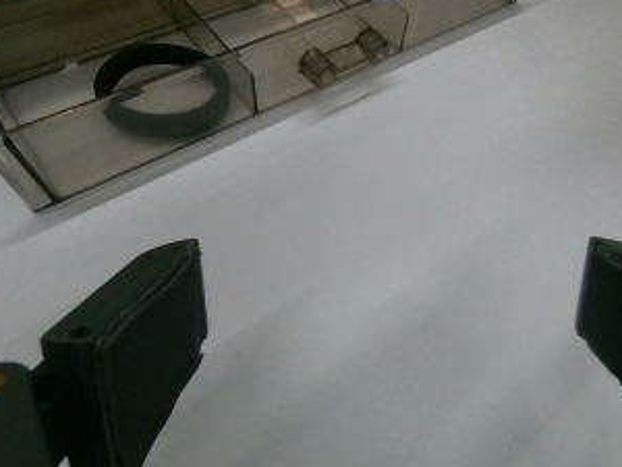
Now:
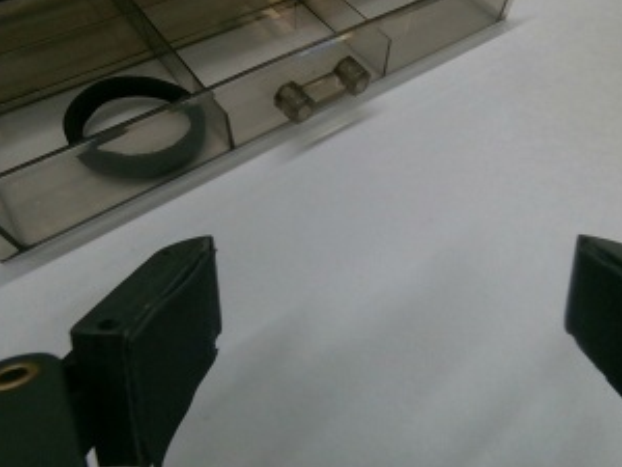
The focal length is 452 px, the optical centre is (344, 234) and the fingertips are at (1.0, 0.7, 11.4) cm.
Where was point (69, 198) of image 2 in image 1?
[99, 153]
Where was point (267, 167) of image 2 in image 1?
[289, 132]
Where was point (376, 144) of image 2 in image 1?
[394, 112]
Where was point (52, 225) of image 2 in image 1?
[84, 178]
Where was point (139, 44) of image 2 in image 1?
[164, 17]
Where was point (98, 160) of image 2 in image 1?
[127, 117]
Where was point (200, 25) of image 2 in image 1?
[224, 2]
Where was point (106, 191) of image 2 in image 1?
[135, 149]
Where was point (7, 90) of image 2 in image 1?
[39, 56]
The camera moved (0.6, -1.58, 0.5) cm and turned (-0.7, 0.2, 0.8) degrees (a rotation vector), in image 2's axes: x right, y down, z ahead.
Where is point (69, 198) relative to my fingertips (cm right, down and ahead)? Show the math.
Same point in image 1: (99, 153)
Lens distortion: small
With the camera's turn undone = (99, 153) rotated by (0.7, -0.2, -0.8) degrees = (95, 151)
Shift in y = 151 − 198 = -47 px
Pixels from centre = 151 − 234 = -83 px
Depth = (focal length × move down − pixels from centre × move ahead) / shift = (452 × (-1.58) − (-83) × 0.5) / (-47) = (-714.16 − (-41.5)) / (-47) = -672.66 / (-47) = 14.3 cm
Right of the camera = (x − centre x) × depth / focal length = (69 − 344) × 14.3 / 452 = -8.7 cm
Down from the camera = (y − centre y) × depth / focal length = (198 − 234) × 14.3 / 452 = -1.1 cm
Offset = (right, down, depth) − fingertips = (-8.7, -1.1, 14.3) − (1.0, 0.7, 11.4) = (-9.7, -1.8, 2.9) cm
Would closing now pinch that exact spot? no
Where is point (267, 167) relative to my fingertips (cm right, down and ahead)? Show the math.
Same point in image 1: (289, 132)
Lens distortion: small
With the camera's turn undone = (289, 132) rotated by (0.7, -0.2, -0.8) degrees = (286, 127)
Shift in y = 127 − 167 = -40 px
Pixels from centre = 127 − 234 = -107 px
Depth = (focal length × move down − pixels from centre × move ahead) / shift = (452 × (-1.58) − (-107) × 0.5) / (-40) = (-714.16 − (-53.5)) / (-40) = -660.66 / (-40) = 16.5 cm
Right of the camera = (x − centre x) × depth / focal length = (267 − 344) × 16.5 / 452 = -2.8 cm
Down from the camera = (y − centre y) × depth / focal length = (167 − 234) × 16.5 / 452 = -2.4 cm
Offset = (right, down, depth) − fingertips = (-2.8, -2.4, 16.5) − (1.0, 0.7, 11.4) = (-3.8, -3.1, 5.1) cm
Would closing now pinch that exact spot? no
